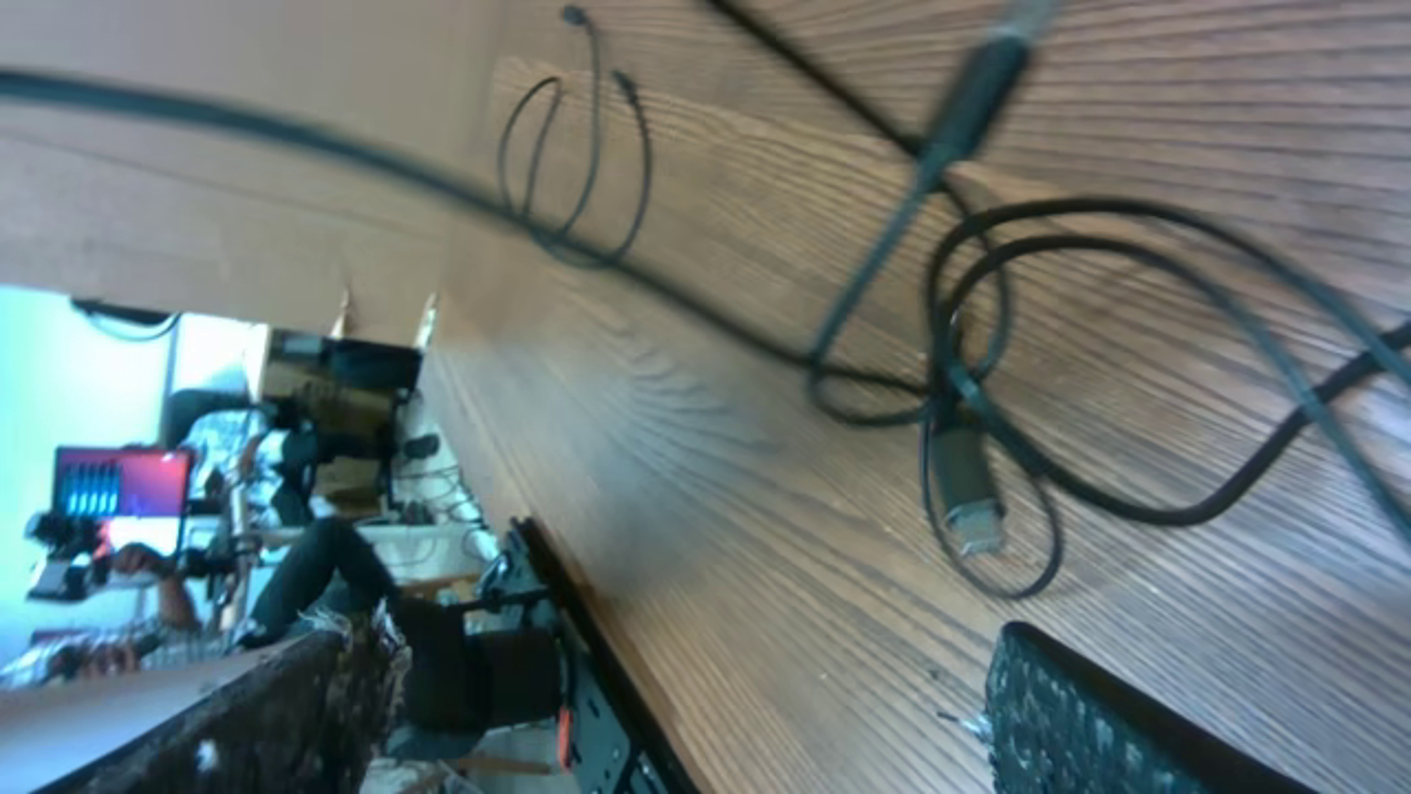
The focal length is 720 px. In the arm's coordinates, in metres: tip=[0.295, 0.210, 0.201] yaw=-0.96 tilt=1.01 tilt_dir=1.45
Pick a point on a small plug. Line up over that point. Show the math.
Small plug: at (962, 475)
Going straight down, the gripper lands at: (1210, 576)
Offset right in the picture ~ -0.087 m
Offset up in the picture ~ 0.036 m
Picture right, in the arm's axes = (cos(yaw), sin(yaw)) = (cos(-0.96), sin(-0.96)) = (0.574, -0.819)
Picture up, in the arm's axes = (-sin(yaw), cos(yaw)) = (0.819, 0.574)
Move = offset right * picture right + offset up * picture up = -0.087 * (0.574, -0.819) + 0.036 * (0.819, 0.574) = (-0.020, 0.092) m
Target = tip + move = (0.295, 0.210) + (-0.020, 0.092) = (0.275, 0.302) m
Length of the move = sqrt((-0.020)**2 + 0.092**2) = 0.094 m
Already lined up (within 0.02 m)? 0.094 >= 0.02, so no
